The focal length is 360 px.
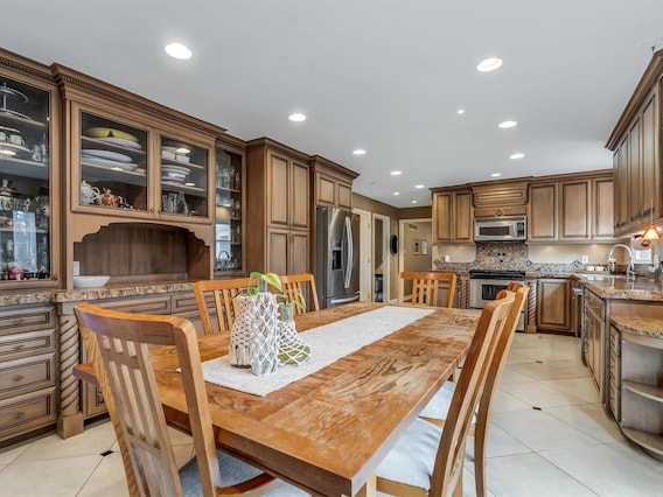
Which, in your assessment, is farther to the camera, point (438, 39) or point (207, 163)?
point (207, 163)

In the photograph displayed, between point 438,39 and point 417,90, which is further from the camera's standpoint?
point 417,90

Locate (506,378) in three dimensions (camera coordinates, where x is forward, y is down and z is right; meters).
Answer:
(3.34, 1.20, 1.60)

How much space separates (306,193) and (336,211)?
478mm

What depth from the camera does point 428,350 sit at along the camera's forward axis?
1393mm

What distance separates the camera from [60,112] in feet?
7.39

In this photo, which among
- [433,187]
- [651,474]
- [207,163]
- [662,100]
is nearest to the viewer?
[651,474]

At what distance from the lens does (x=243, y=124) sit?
3.15m

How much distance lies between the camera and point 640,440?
6.92 feet

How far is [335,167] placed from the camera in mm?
4573

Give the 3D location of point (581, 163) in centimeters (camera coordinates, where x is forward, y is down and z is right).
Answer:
(468, -108, 319)

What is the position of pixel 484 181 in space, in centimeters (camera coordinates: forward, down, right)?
(568, -105, 240)

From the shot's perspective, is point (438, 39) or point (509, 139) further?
point (509, 139)

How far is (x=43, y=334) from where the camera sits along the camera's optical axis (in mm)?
2091

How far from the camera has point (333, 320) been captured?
6.59 ft

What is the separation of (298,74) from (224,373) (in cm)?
193

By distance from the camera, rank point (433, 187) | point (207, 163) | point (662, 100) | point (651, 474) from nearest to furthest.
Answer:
point (651, 474) < point (662, 100) < point (207, 163) < point (433, 187)

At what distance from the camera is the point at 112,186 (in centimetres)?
258

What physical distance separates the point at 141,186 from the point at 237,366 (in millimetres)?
2151

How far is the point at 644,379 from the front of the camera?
2228 mm

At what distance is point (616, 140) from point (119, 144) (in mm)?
4432

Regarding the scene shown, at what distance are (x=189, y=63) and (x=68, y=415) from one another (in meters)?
2.31

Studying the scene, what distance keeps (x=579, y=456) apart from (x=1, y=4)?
150 inches
